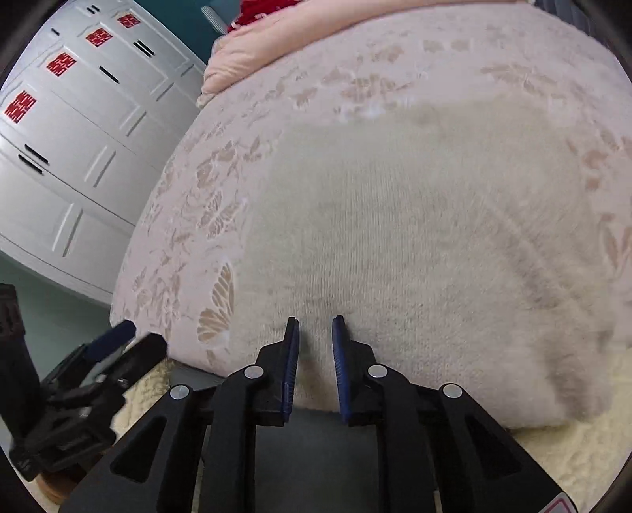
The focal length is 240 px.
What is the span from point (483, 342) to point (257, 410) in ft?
0.32

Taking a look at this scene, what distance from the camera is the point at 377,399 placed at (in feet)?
0.23

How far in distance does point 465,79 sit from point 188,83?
2.09 m

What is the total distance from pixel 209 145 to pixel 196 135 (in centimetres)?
21.9

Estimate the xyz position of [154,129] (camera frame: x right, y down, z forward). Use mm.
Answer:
(-1079, -897, 1164)

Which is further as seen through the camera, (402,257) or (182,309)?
(182,309)

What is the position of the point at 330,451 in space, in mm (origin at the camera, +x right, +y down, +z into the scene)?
(11, 171, 177)

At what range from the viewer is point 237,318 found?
0.15 m

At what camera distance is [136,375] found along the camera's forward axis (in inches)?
3.76

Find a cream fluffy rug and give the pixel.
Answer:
(572, 441)

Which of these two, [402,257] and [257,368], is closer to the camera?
[257,368]

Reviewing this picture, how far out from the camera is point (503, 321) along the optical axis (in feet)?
0.29

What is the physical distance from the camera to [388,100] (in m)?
0.28

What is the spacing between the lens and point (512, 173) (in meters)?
0.11

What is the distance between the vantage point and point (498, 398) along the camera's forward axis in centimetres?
7.5

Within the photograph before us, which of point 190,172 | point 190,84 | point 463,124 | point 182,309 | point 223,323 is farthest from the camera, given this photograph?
point 190,84

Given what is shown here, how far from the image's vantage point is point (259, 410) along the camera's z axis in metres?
0.07

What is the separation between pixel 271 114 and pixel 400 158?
0.41 metres
